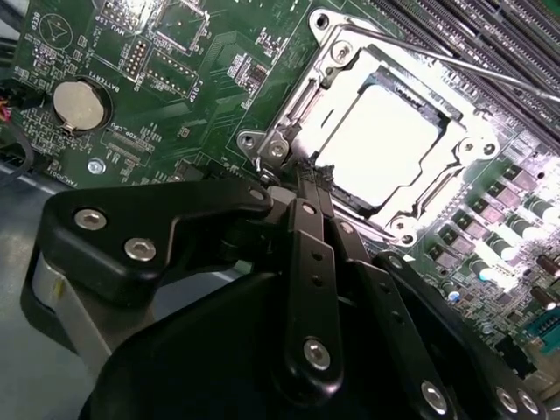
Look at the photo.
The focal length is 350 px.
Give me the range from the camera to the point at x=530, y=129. 150 millimetres.
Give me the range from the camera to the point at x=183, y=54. 137 millimetres.
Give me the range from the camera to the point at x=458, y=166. 155 millimetres.
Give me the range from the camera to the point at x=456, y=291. 189 millimetres.
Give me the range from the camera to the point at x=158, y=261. 72 millimetres.
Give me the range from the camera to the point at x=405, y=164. 151 millimetres.
